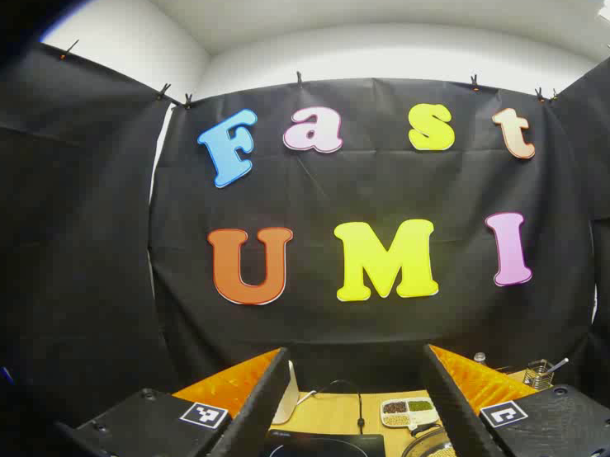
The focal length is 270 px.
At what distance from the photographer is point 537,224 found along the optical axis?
67.4 centimetres

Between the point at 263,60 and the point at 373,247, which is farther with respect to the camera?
the point at 263,60

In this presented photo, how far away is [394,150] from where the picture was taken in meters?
0.872

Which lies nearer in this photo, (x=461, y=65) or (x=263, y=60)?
(x=461, y=65)

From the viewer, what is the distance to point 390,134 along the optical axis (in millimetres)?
886

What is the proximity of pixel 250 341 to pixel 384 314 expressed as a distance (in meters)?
0.465

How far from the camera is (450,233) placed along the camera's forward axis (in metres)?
0.778

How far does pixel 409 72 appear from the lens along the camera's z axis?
3.277 ft

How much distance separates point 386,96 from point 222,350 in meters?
1.265

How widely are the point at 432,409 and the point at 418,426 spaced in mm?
85

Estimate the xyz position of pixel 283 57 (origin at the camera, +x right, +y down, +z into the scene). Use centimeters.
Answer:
(-20.5, -120.4, 132.4)

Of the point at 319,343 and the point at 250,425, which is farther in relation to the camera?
the point at 319,343

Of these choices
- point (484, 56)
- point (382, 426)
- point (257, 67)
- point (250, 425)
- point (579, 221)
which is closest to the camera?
point (250, 425)

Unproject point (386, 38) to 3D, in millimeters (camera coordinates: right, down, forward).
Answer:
(385, -1271, 1100)

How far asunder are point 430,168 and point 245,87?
3.148 ft

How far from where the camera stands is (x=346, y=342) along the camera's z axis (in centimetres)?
77.1

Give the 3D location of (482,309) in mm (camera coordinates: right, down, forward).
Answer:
(582, 314, 698)

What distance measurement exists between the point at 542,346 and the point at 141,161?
69.05 inches

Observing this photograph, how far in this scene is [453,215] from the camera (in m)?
0.789

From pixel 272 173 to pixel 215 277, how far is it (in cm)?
46.1

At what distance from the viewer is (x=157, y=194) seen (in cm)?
98.7

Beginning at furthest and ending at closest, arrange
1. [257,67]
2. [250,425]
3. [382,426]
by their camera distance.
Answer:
[257,67] > [382,426] > [250,425]

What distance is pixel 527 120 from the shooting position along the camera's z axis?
0.745 m
